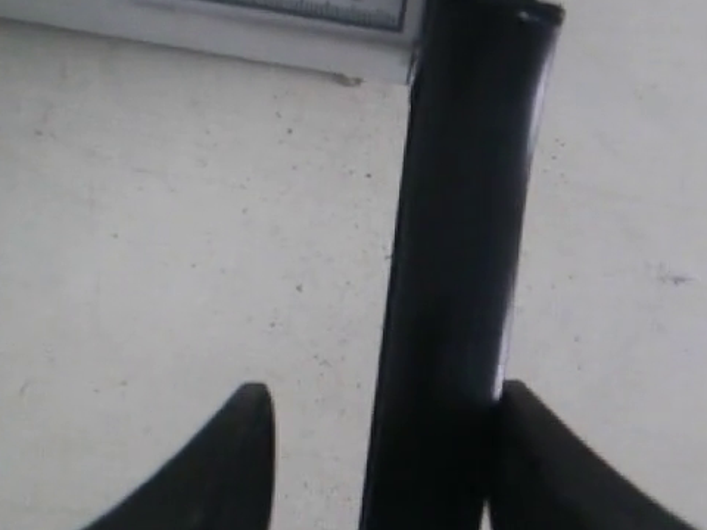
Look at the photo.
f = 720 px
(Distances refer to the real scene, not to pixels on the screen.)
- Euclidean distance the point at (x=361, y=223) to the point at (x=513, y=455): 9 cm.
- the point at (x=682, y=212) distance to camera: 18 cm.
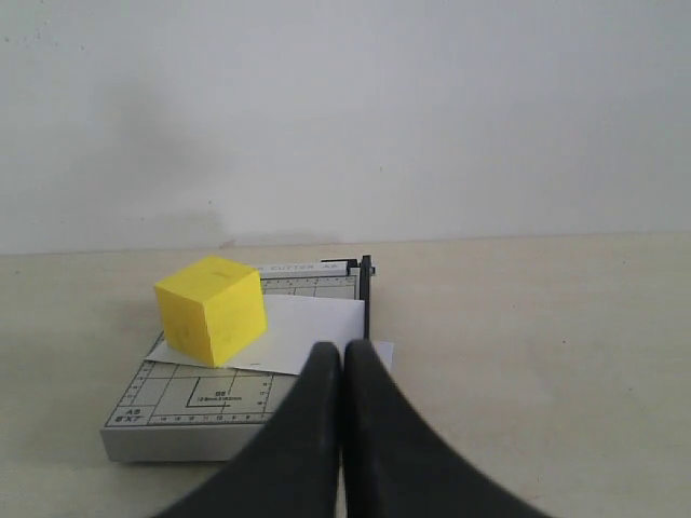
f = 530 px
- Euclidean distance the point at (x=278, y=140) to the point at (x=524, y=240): 33 cm.
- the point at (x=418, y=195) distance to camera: 67 cm.
